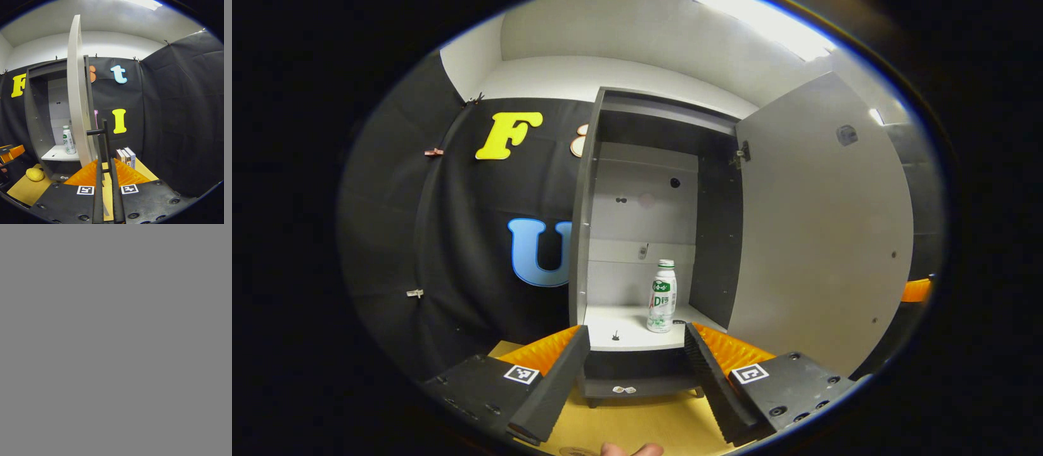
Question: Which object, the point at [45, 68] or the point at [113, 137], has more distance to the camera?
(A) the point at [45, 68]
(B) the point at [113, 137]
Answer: B

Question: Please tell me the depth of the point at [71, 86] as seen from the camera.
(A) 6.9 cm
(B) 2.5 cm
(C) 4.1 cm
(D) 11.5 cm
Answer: D

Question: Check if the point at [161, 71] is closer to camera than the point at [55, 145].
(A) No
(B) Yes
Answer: A

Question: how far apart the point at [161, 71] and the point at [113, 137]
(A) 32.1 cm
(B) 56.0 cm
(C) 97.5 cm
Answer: C

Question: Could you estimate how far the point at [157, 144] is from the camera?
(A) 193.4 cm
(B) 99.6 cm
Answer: B

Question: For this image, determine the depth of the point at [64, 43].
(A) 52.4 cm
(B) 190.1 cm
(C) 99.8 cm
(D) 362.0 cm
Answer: C

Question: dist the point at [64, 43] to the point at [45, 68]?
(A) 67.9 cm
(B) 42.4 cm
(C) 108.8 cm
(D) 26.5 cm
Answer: C

